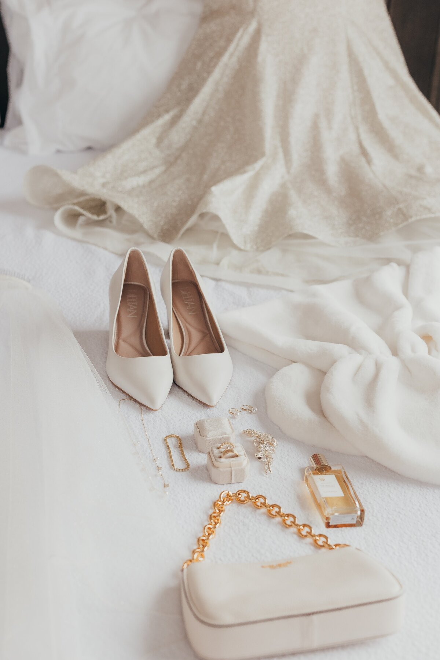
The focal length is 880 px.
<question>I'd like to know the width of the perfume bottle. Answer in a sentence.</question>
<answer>The physical width of the perfume bottle comes out to 44 millimeters.</answer>
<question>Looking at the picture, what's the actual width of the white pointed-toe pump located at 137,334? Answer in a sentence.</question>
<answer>The breadth of the white pointed-toe pump located at 137,334 is about 72 millimeters.</answer>
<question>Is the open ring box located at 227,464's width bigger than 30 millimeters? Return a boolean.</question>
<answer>True</answer>
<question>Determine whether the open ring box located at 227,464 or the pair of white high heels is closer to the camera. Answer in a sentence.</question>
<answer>Of the pair of white high heels and the open ring box located at 227,464, the one nearer the lens is the open ring box.</answer>
